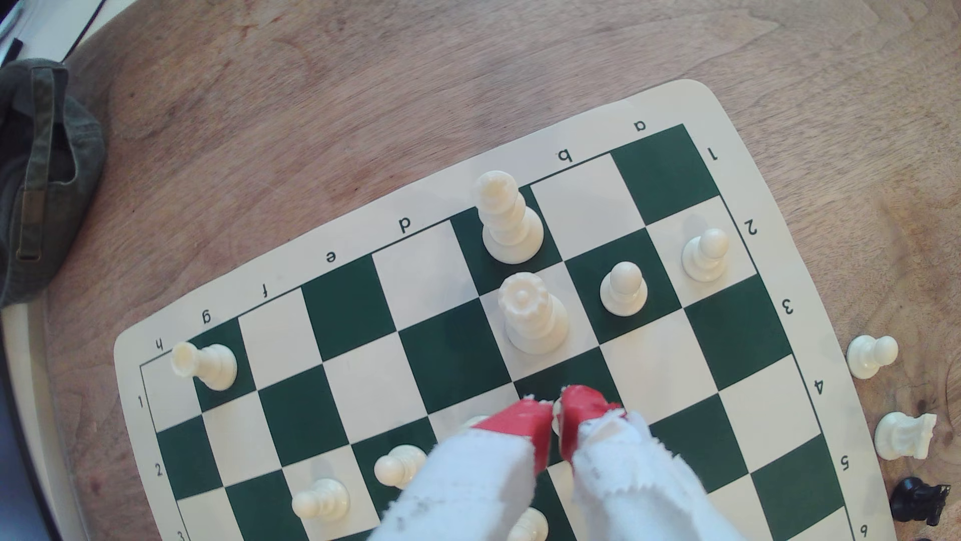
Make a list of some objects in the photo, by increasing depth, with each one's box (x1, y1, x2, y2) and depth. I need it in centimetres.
- black chess piece: [890, 477, 950, 526], 19.4 cm
- white chess pawn: [874, 411, 937, 460], 19.9 cm
- white chess pawn: [846, 335, 899, 379], 21.6 cm
- white chess pawn: [600, 261, 648, 317], 22.2 cm
- white chess pawn: [498, 273, 569, 355], 22.3 cm
- white chess pawn: [374, 444, 426, 489], 23.1 cm
- white chess pawn: [291, 478, 350, 521], 23.1 cm
- white chess pawn: [682, 228, 729, 283], 23.3 cm
- white chess pawn: [471, 171, 544, 264], 23.7 cm
- white chess pawn: [171, 342, 237, 391], 25.2 cm
- green white chessboard: [115, 81, 895, 541], 25.9 cm
- dark green cap: [0, 59, 106, 306], 26.8 cm

